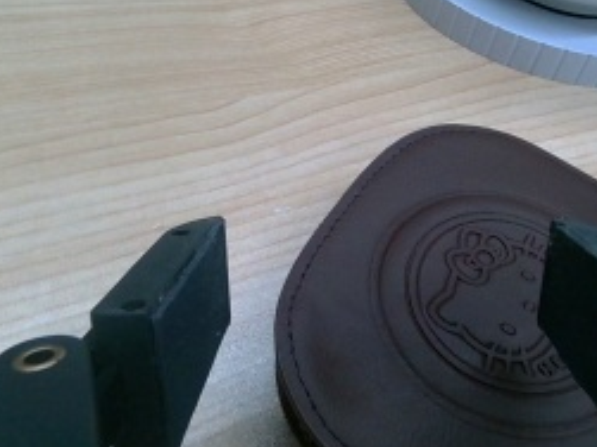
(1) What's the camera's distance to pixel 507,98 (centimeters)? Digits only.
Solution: 21.0
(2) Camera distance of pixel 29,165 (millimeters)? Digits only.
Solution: 167
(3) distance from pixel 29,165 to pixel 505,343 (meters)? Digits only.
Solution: 0.148
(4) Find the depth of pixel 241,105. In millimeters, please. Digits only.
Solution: 193
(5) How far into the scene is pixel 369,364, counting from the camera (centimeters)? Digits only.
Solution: 10.6
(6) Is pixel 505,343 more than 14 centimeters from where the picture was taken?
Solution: No
